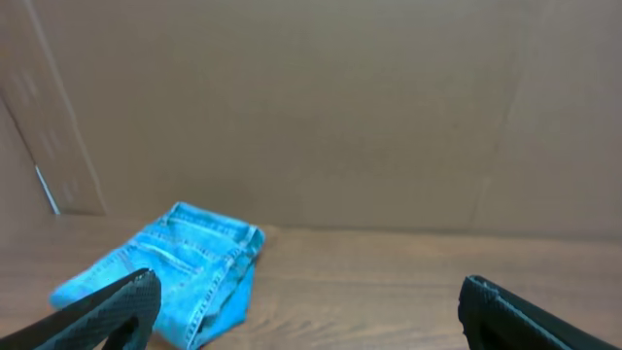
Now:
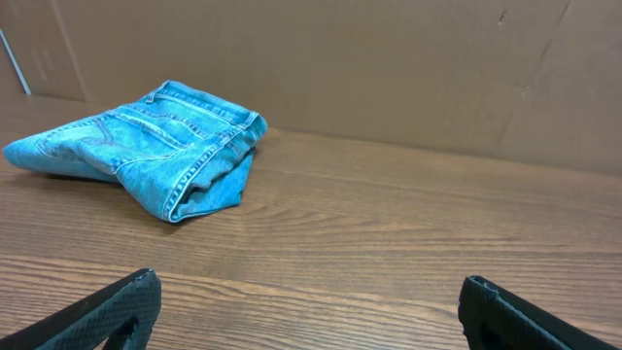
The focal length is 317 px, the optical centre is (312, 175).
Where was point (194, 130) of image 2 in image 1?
[203, 252]
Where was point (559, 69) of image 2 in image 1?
[513, 160]
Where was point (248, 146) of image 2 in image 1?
[249, 259]
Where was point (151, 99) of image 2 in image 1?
[164, 223]
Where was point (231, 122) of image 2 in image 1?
[234, 239]
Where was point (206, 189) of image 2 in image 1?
[216, 314]
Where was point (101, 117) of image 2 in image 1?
[125, 249]
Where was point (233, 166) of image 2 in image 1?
[238, 282]
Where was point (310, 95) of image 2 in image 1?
[301, 197]
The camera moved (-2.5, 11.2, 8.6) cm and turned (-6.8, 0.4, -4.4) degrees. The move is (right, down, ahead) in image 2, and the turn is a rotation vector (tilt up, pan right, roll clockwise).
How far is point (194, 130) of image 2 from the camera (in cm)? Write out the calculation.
Same point in image 1: (203, 252)
Lens distortion: small
With the camera's turn undone = (203, 252) rotated by (6.8, -0.4, 4.4) degrees = (199, 205)
Shift in y = 205 - 130 = 75 px
Pixels from centre = 205 - 175 = 30 px
Depth = (focal length · move down - pixels from centre · move ahead) / shift = (317 · 11.2 - 30 · 8.6) / 75 = (3550.4 - 258) / 75 = 3292.4 / 75 = 43.9 cm
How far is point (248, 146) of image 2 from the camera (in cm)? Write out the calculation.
Same point in image 1: (249, 259)
Lens distortion: small
With the camera's turn undone = (249, 259) rotated by (6.8, -0.4, 4.4) degrees = (243, 215)
Shift in y = 215 - 146 = 69 px
Pixels from centre = 215 - 175 = 40 px
Depth = (focal length · move down - pixels from centre · move ahead) / shift = (317 · 11.2 - 40 · 8.6) / 69 = (3550.4 - 344) / 69 = 3206.4 / 69 = 46.5 cm
